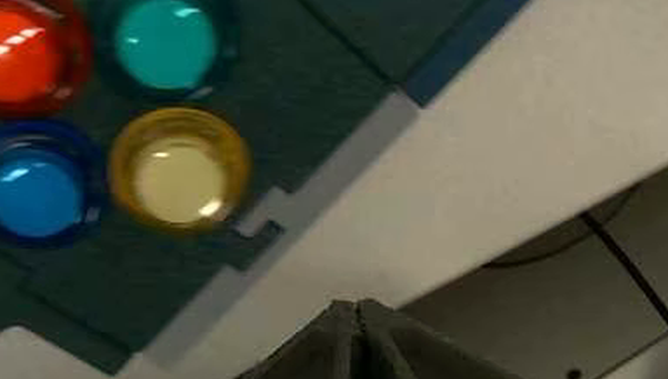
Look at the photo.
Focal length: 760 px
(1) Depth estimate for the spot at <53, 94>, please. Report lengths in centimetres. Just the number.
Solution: 16
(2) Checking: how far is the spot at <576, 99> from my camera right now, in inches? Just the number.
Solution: 12
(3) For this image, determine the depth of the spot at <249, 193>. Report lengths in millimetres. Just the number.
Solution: 190
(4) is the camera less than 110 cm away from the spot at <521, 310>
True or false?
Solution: True.
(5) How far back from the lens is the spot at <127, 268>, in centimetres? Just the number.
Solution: 19
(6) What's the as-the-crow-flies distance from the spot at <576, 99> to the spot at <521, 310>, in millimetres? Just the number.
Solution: 274
